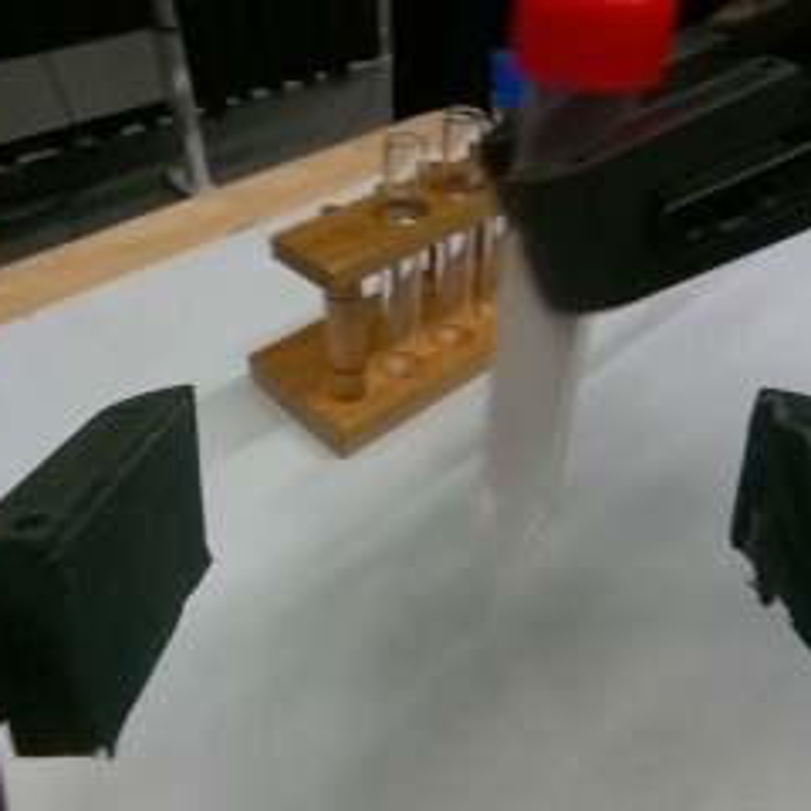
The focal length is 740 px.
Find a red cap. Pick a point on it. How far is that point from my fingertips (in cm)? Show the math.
Where the fingertips would meet: pixel (464, 456), depth ≈ 11.4 cm
Red cap: pixel (589, 42), depth ≈ 9.3 cm
Forward = object depth − fingertip depth = 9.3 − 11.4 = -2.1 cm
Right of the fingertips ≈ 1.4 cm
Down from the fingertips ≈ -5.4 cm
Distance = √(forward² + right² + down²) = √((-2.1)² + 1.4² + (-5.4)²) = 6.0 cm
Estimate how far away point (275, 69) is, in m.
2.322
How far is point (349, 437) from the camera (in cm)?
28.8
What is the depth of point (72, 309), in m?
0.377
